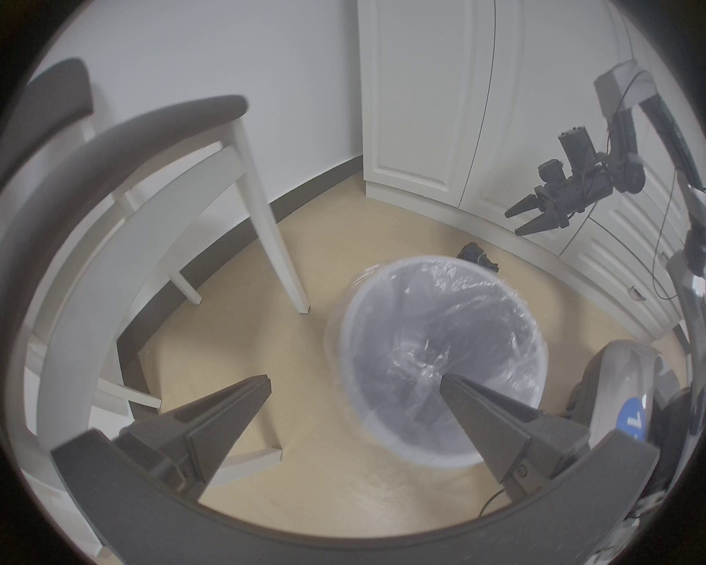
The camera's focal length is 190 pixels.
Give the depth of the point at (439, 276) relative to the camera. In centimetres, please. 23 centimetres
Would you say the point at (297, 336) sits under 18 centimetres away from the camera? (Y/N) N
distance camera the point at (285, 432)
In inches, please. 12 inches
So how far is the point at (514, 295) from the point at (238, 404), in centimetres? 28 centimetres
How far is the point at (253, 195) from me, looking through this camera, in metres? 0.22 metres
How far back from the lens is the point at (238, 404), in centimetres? 6 centimetres
